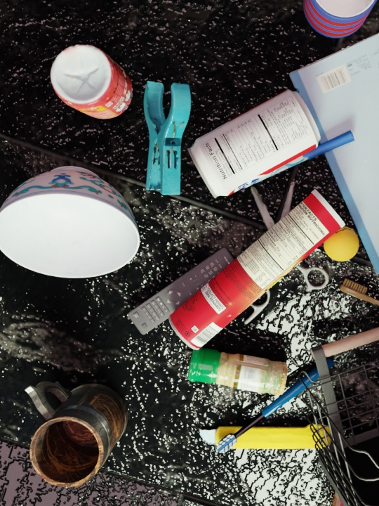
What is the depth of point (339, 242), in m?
0.711
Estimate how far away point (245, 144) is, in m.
0.667
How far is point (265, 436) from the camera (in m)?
0.751
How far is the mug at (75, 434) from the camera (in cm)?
70.0
